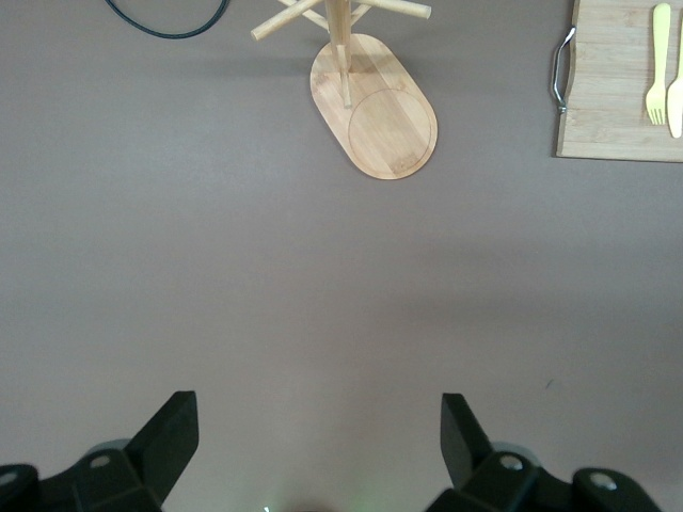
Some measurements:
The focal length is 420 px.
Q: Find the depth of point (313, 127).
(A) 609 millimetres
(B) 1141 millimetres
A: A
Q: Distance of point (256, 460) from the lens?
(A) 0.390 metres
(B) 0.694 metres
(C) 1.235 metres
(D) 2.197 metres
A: B
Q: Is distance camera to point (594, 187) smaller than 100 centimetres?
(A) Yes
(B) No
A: A
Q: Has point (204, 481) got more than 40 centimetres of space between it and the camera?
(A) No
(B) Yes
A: B
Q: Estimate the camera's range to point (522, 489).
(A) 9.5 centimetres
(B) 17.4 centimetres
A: A
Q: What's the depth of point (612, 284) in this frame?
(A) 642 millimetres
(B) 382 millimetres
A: A
